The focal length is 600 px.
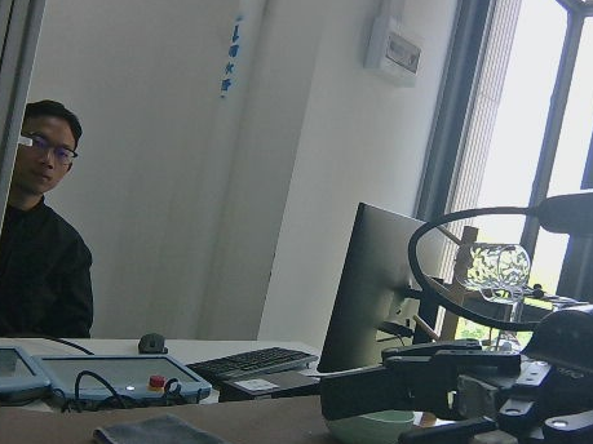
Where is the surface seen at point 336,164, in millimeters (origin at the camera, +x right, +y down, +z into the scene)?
(183, -262, 2749)

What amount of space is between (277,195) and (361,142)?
1.739 ft

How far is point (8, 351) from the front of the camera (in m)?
1.149

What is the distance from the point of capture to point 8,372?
1.035 metres

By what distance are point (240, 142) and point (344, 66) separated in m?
0.575

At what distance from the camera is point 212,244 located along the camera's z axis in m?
2.805

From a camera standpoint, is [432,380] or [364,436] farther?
[364,436]

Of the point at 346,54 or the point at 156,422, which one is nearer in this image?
the point at 156,422

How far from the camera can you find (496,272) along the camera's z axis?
974 millimetres

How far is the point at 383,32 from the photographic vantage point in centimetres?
271.4

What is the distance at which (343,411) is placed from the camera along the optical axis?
0.322 metres

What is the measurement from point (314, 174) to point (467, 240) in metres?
1.702

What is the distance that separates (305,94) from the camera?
2551mm

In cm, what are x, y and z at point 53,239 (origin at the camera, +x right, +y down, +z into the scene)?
(-69.0, 5.0, 172.8)

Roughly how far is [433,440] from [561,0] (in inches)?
54.19

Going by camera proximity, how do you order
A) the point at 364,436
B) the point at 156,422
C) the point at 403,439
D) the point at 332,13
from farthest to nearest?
the point at 332,13
the point at 364,436
the point at 156,422
the point at 403,439

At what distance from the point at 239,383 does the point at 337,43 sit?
1.856 meters

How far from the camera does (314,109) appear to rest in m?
2.586

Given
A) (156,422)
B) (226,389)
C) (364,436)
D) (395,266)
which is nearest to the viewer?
(156,422)

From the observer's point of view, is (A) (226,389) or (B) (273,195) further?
(B) (273,195)

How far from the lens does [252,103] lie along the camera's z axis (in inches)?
108.62

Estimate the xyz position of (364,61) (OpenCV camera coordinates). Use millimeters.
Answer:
(311, -729, 2752)

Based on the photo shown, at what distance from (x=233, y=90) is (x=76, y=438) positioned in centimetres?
224.4
